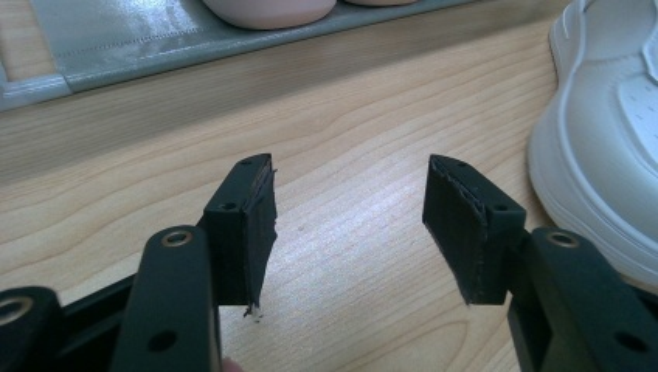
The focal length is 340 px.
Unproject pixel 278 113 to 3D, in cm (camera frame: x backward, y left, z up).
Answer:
(-19.5, 2.8, 4.1)

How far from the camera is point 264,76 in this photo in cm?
20.8

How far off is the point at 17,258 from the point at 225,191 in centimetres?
10.9

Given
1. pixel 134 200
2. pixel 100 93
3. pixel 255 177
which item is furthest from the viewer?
pixel 100 93

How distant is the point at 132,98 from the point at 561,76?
0.299 metres

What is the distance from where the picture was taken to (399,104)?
218 mm

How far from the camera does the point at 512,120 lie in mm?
231

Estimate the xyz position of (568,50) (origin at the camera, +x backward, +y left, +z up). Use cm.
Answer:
(-25.7, -18.6, 10.4)

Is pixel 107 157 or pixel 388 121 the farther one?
pixel 388 121

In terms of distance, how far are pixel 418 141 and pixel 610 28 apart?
0.507 ft

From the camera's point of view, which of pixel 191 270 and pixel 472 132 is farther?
pixel 472 132

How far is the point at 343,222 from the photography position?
16.5 cm

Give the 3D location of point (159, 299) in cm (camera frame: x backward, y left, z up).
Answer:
(-5.7, 2.9, -2.0)

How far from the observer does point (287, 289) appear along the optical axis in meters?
0.143

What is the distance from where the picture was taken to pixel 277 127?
0.189 meters

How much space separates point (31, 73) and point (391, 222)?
0.669 ft

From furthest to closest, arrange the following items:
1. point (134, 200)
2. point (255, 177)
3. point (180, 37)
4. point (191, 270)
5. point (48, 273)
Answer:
point (180, 37) > point (134, 200) > point (48, 273) > point (255, 177) > point (191, 270)

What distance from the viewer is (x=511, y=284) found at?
0.080 m

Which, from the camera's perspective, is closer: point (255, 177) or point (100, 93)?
point (255, 177)

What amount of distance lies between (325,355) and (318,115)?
0.128 meters

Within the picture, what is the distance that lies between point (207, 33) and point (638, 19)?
10.56 inches

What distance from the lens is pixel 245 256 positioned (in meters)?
0.079

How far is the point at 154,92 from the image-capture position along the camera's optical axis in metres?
0.186
